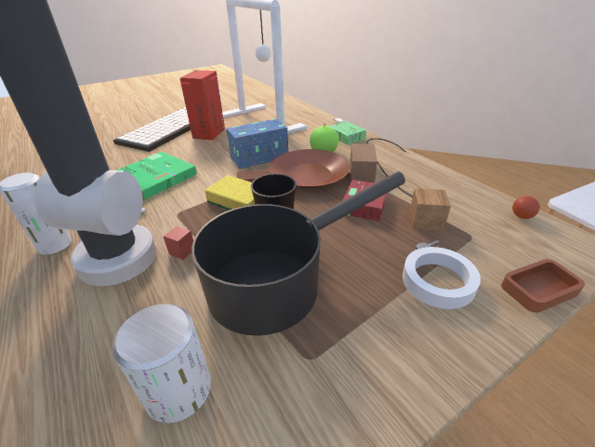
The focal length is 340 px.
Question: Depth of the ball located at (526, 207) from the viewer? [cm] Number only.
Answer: 61.8

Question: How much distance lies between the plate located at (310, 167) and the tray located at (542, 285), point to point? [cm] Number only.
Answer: 50.5

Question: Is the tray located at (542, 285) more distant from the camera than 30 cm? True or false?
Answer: True.

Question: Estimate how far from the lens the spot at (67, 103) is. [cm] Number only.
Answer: 40.5

